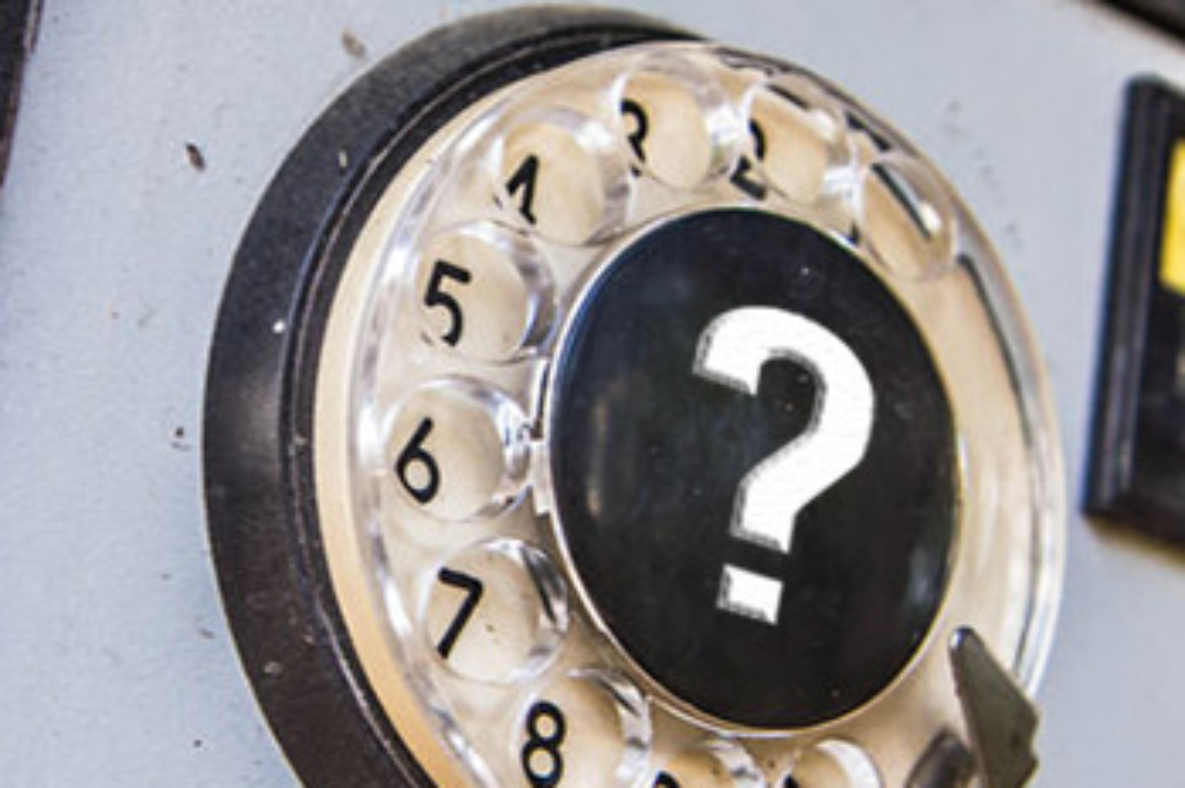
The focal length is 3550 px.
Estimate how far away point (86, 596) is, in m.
0.292
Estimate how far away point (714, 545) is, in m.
0.306
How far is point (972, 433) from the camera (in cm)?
33.1
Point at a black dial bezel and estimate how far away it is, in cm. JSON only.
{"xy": [293, 538], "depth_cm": 29.6}
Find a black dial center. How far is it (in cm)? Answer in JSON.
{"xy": [755, 470], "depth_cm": 30.8}
